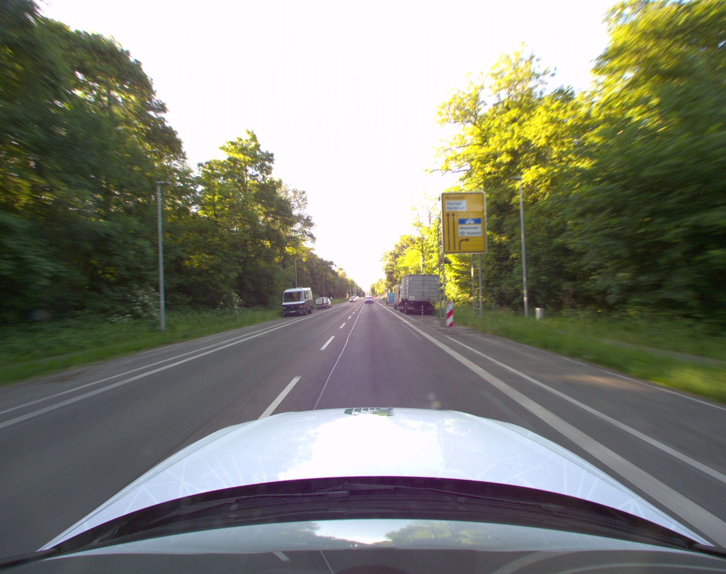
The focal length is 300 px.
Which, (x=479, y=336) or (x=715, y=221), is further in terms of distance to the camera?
(x=479, y=336)

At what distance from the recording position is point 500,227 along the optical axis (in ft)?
76.7

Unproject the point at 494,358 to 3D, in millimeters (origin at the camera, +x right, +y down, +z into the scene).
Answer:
(3158, 1700, 7183)

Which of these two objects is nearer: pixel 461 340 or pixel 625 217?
pixel 461 340

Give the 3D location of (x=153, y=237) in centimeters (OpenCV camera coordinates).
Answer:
(-1404, -324, 2026)

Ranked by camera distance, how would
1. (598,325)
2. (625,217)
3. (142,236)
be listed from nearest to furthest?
(625,217) → (598,325) → (142,236)

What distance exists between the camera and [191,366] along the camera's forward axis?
715cm

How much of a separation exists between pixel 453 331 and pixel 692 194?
8.50 metres

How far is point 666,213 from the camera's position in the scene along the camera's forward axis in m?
9.39

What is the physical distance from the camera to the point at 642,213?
9.32 meters

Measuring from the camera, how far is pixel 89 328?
46.9 feet

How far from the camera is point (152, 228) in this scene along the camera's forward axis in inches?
778

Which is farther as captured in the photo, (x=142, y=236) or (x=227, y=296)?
(x=227, y=296)

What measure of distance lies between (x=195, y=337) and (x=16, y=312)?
6.81 meters

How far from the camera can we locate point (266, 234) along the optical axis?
31185mm

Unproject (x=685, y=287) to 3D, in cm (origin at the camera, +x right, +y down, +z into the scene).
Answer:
(1023, 0, 947)

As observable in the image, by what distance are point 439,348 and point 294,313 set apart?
21347mm

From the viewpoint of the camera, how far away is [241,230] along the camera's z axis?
28030 millimetres

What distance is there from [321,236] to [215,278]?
36.6 metres

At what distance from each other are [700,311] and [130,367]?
17.0m

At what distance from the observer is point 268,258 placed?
103 feet

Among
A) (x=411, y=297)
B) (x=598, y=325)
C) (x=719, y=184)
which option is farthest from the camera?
(x=411, y=297)

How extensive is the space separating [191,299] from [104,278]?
6.96m
